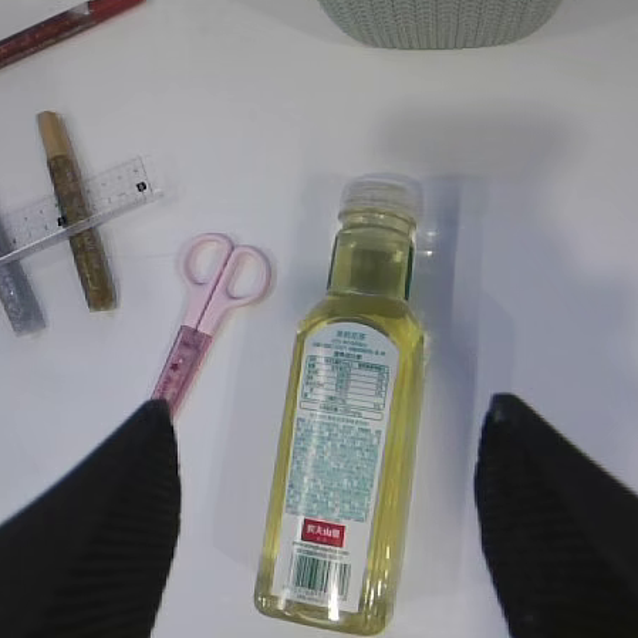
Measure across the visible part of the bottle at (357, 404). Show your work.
Actual size ≈ 6.2 cm
Opposite edges: (287, 393), (419, 414)
Size in the image = √((419 - 287)² + (414 - 393)²) = 134 px
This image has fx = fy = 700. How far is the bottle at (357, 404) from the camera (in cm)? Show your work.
Distance = focal length · actual size / size in the image = 700 · 6.2 / 134 = 32.4 cm
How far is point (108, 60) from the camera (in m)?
0.439
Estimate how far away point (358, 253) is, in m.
0.335
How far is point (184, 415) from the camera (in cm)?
37.7
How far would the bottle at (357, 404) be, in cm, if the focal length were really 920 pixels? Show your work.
Distance = focal length · actual size / size in the image = 920 · 6.2 / 134 = 42.6 cm
